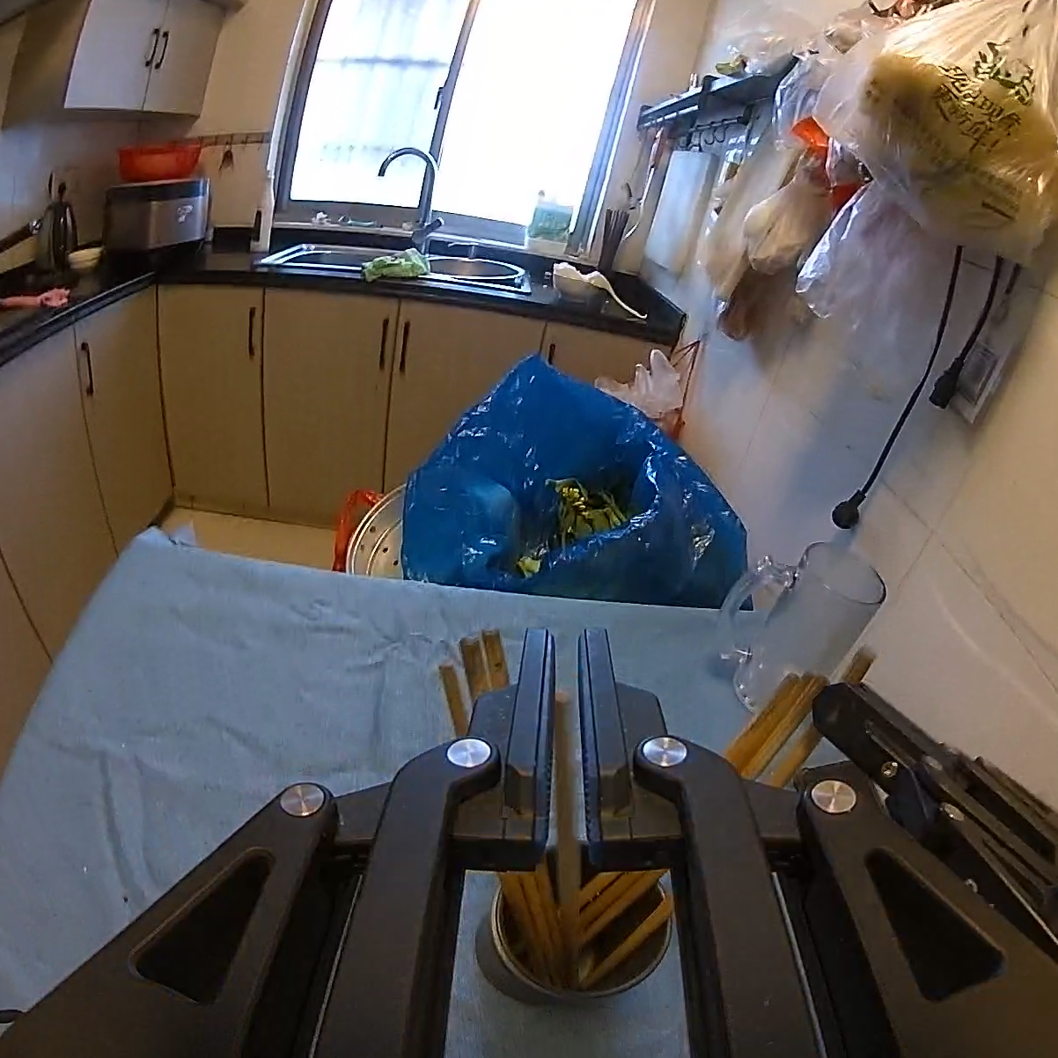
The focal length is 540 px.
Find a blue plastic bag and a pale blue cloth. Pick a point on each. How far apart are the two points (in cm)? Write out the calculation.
Blue plastic bag: at (480, 508), depth ~ 69.4 cm
Pale blue cloth: at (206, 682), depth ~ 32.3 cm
Gap in the image plane ~ 20.3 cm
Depth gap = 69.4 - 32.3 = 37.1 cm
Total distance = sqrt(gap in the image plane**2 + depth gap**2) = sqrt(20.3**2 + 37.1**2) = 42.3 cm
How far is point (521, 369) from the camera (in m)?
0.695
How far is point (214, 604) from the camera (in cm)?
38.4
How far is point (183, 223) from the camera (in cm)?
100.8
